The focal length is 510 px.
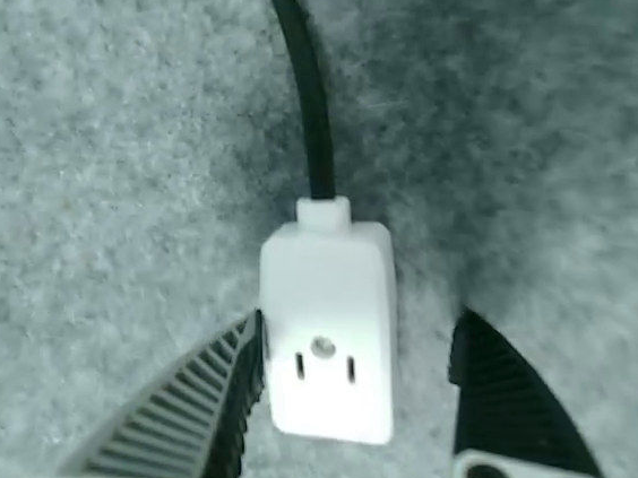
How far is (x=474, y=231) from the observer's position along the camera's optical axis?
135mm

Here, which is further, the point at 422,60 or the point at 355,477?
the point at 355,477

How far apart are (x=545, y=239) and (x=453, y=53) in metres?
0.05

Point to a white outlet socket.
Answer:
(329, 330)

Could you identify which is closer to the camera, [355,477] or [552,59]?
[552,59]

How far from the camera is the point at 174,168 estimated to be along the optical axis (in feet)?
0.49

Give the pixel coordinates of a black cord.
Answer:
(309,104)

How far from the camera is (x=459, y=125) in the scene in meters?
0.13

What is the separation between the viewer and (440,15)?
118mm

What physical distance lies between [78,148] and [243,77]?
5.6 centimetres

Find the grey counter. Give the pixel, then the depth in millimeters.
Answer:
(94, 138), 149 millimeters

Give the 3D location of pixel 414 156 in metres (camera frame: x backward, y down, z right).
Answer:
(-0.130, -0.021, 0.024)

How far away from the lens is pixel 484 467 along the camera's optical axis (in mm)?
75

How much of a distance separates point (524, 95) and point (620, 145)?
2.6cm

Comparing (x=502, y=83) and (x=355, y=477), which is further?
(x=355, y=477)

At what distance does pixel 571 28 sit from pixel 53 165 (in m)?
0.14

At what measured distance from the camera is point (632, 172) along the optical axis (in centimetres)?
12.5

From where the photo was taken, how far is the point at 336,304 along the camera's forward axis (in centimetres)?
12.7

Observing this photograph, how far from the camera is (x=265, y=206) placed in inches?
5.93

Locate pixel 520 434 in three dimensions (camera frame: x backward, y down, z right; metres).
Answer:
(-0.084, 0.031, 0.032)
